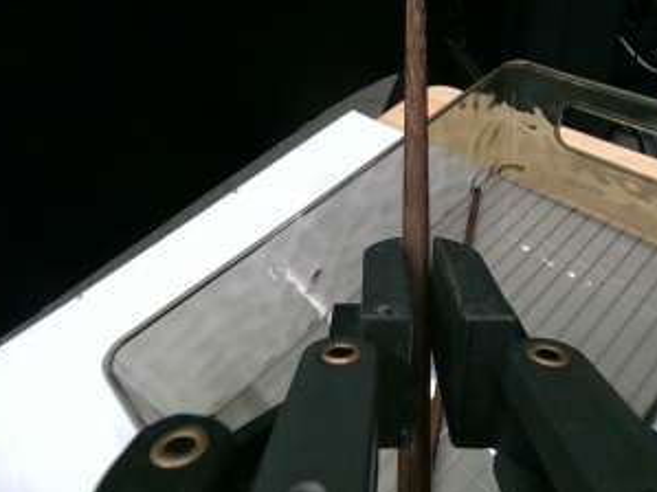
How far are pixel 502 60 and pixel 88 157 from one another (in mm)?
1094

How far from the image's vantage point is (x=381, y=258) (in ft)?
0.305

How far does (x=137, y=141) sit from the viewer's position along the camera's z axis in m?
0.479

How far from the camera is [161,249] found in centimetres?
33.6

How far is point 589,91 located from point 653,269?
100mm

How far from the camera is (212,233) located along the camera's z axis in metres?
0.335

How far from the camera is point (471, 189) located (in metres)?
0.305

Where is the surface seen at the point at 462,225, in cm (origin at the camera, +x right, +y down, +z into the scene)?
(8.2, -1.3, 28.6)

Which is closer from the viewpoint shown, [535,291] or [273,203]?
[535,291]

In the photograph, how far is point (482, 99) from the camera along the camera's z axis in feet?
0.886

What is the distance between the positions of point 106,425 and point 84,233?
0.843 feet

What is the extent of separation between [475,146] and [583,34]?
99.6 centimetres

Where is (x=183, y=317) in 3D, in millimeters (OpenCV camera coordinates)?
(-59, 30, 203)

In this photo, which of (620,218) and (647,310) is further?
(620,218)

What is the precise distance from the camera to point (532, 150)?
0.293 m

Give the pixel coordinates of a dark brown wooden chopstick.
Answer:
(416, 143)

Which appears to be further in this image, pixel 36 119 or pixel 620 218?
pixel 36 119

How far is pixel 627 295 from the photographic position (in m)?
0.232
